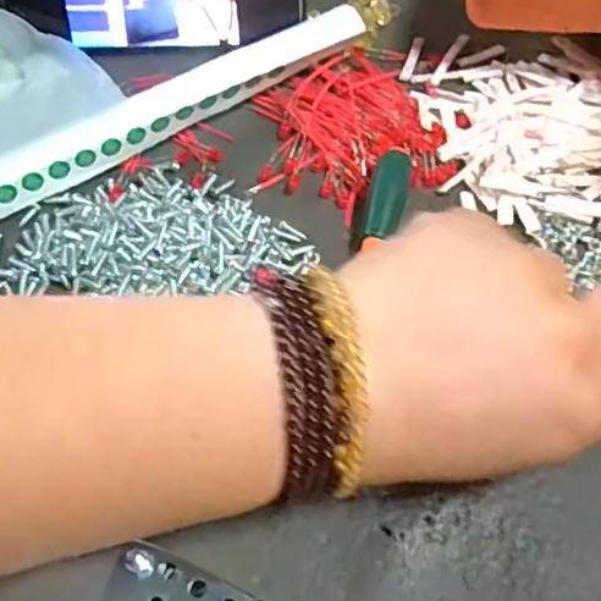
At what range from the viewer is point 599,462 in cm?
25.4

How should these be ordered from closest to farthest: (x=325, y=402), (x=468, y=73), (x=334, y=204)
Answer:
(x=325, y=402)
(x=334, y=204)
(x=468, y=73)

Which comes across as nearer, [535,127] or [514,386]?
[514,386]

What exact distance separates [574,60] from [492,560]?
262 mm

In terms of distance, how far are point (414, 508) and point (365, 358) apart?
3.26 inches

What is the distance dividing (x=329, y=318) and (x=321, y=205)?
5.47 inches

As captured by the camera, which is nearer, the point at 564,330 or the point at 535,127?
the point at 564,330

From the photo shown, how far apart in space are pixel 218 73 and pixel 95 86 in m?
0.07

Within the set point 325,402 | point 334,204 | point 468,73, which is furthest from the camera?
point 468,73

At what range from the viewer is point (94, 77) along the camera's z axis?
37.0 centimetres

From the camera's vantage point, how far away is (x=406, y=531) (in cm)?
24.4

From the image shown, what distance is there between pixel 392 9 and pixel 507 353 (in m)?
0.28

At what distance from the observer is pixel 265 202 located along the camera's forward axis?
327 millimetres

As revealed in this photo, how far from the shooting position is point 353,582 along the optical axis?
24.0 centimetres

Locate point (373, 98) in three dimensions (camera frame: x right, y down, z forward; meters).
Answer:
(0.037, -0.102, 0.351)

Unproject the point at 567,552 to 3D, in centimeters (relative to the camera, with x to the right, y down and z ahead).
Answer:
(8.8, 8.3, 23.7)

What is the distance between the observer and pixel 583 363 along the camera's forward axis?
19.8 centimetres

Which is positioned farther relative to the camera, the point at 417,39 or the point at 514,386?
the point at 417,39

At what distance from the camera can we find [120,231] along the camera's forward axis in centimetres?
30.2

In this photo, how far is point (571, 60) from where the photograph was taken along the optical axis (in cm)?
36.7

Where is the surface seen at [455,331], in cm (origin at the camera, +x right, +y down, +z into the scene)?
(4.2, 0.8, 19.1)

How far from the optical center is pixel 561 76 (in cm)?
36.0

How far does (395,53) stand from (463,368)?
0.814ft
